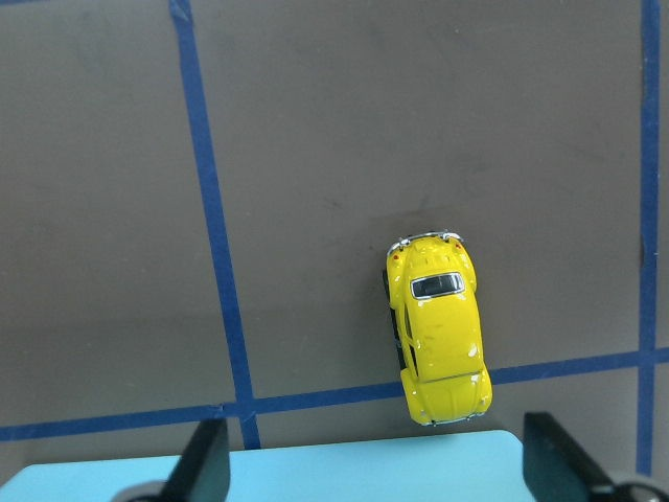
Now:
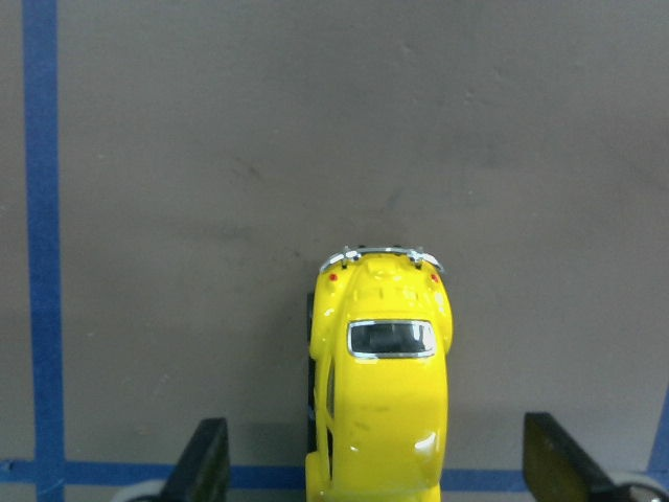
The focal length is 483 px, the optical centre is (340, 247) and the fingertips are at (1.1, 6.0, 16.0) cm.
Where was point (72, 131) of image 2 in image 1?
[230, 203]
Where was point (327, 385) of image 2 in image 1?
[404, 321]
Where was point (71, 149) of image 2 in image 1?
[231, 213]
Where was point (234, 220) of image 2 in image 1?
[330, 235]
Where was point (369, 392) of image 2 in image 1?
[429, 317]
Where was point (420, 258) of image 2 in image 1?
[447, 236]
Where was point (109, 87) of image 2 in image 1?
[246, 174]
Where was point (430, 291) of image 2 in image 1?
[456, 254]
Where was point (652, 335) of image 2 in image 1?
[617, 254]
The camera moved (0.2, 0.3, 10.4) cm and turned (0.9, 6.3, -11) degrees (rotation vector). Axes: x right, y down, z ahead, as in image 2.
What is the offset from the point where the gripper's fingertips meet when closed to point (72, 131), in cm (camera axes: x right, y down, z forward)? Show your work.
In image 1: (230, 203)
Lens distortion: small
Without the rotation = (230, 203) rotated by (-0.9, -6.3, 11) degrees = (183, 183)
Shift in x = 183 - 72 = 111 px
Pixels from centre = 183 - 340 = -157 px
Depth = (focal length * move right - pixels from centre * move ahead) / shift = (483 * 0.2 - (-157) * 10.4) / 111 = (96.6 - (-1632.8)) / 111 = 1729.4 / 111 = 15.6 cm
Right of the camera = (x - centre x) * depth / focal length = (72 - 340) * 15.6 / 483 = -8.7 cm
Down from the camera = (y - centre y) * depth / focal length = (131 - 247) * 15.6 / 483 = -3.7 cm
From the fingertips = (right, down, depth) - fingertips = (-8.7, -3.7, 15.6) - (1.1, 6.0, 16.0) = (-9.8, -9.7, -0.4) cm
Would the fingertips close on that exact spot? no
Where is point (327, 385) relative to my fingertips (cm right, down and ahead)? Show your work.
In image 1: (404, 321)
Lens distortion: small
Without the rotation = (404, 321) rotated by (-0.9, -6.3, 11) degrees = (335, 334)
Shift in y = 334 - 385 = -51 px
Pixels from centre = 334 - 247 = 87 px
Depth = (focal length * move down - pixels from centre * move ahead) / shift = (483 * 0.3 - 87 * 10.4) / (-51) = (144.9 - 904.8) / (-51) = -759.9 / (-51) = 14.9 cm
Right of the camera = (x - centre x) * depth / focal length = (327 - 340) * 14.9 / 483 = -0.4 cm
Down from the camera = (y - centre y) * depth / focal length = (385 - 247) * 14.9 / 483 = 4.3 cm
From the fingertips = (right, down, depth) - fingertips = (-0.4, 4.3, 14.9) - (1.1, 6.0, 16.0) = (-1.5, -1.7, -1.1) cm
Would the fingertips close on that exact spot? no
